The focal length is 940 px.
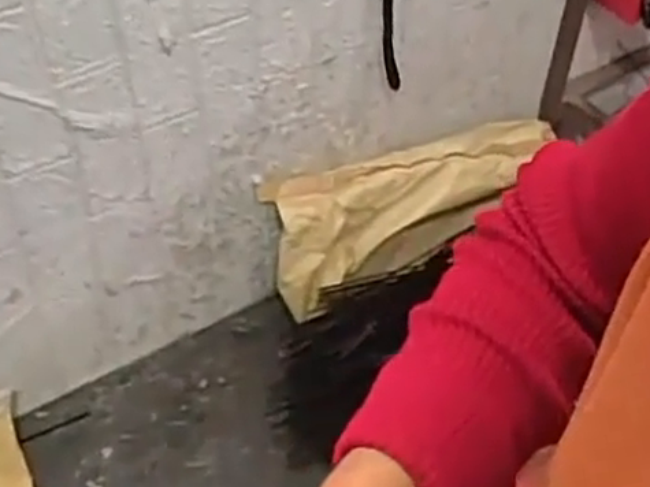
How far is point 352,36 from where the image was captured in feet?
3.79

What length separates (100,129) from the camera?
104.0cm

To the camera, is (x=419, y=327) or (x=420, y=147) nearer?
(x=419, y=327)

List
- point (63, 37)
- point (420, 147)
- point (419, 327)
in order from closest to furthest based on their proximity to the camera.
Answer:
1. point (419, 327)
2. point (63, 37)
3. point (420, 147)

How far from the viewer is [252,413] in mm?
1307

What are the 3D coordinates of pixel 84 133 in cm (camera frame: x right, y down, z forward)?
(-25.7, -12.0, 103.1)

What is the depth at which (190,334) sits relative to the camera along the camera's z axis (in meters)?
1.36

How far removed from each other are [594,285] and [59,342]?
0.99 meters

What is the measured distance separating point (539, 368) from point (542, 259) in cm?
4.4

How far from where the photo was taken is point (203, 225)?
4.094 ft

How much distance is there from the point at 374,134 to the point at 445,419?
38.37 inches

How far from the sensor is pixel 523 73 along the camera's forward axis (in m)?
1.37

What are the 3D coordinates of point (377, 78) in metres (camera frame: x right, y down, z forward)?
(0.070, -0.219, 1.234)

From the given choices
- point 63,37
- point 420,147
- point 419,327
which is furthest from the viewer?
point 420,147

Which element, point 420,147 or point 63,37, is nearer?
point 63,37

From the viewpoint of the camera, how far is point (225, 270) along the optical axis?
1.32 m

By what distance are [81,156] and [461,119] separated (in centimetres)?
56.8

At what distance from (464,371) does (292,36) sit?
80.6 cm

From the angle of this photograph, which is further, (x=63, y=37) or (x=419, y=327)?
(x=63, y=37)

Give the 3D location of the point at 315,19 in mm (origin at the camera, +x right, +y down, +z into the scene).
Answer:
(-10, -265, 1106)

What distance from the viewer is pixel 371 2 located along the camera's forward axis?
113.2cm

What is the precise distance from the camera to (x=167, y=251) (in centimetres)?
124.2

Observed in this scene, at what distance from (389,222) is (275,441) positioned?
0.33 m
